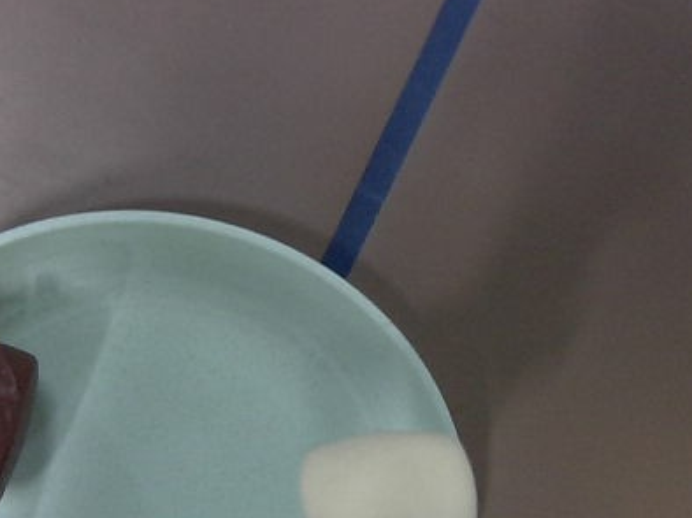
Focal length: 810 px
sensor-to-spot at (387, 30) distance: 24.7 centimeters
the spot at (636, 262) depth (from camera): 26.6 centimeters
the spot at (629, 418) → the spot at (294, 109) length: 15.2 centimeters
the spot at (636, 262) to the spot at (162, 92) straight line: 15.8 centimeters
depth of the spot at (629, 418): 27.5 centimeters
